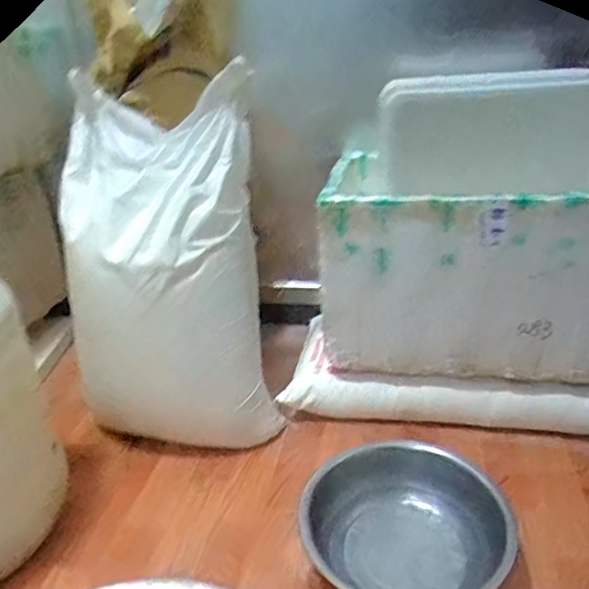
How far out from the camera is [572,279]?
1.065 m

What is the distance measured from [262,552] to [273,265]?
2.859ft

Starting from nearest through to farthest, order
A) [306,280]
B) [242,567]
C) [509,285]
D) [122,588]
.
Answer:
1. [122,588]
2. [242,567]
3. [509,285]
4. [306,280]

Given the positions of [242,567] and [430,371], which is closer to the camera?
[242,567]

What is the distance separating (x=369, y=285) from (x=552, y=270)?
0.353 metres

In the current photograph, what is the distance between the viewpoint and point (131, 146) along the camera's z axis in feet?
3.856

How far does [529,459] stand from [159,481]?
824 mm

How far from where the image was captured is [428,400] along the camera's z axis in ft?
4.099

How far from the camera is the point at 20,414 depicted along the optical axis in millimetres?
944

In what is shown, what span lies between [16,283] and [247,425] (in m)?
0.817

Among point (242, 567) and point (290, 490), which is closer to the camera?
point (242, 567)

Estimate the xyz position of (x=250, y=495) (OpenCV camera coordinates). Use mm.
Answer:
(-91, 413, 1115)

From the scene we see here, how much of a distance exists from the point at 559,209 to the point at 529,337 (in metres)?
0.286

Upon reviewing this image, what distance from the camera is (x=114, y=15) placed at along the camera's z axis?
1.275 metres

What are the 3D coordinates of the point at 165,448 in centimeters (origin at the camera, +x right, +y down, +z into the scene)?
(-29.7, 35.7, 125.8)

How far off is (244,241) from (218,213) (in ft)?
0.314

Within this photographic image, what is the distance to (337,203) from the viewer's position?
3.482 feet

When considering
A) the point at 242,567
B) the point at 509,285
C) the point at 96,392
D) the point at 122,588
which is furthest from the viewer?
the point at 96,392

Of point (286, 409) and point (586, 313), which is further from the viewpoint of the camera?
point (286, 409)

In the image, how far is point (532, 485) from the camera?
1076 millimetres

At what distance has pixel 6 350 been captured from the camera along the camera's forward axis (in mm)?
903

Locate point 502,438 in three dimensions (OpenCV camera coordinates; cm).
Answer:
(47.3, 32.6, 123.7)

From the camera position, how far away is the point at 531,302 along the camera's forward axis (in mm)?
1129
